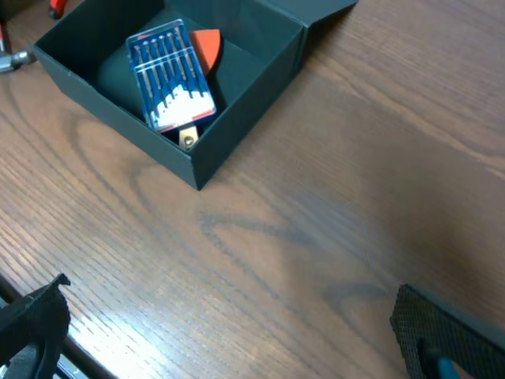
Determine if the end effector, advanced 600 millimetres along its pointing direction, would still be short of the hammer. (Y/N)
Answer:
N
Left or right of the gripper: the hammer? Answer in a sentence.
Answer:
Relative to the gripper, the hammer is on the left.
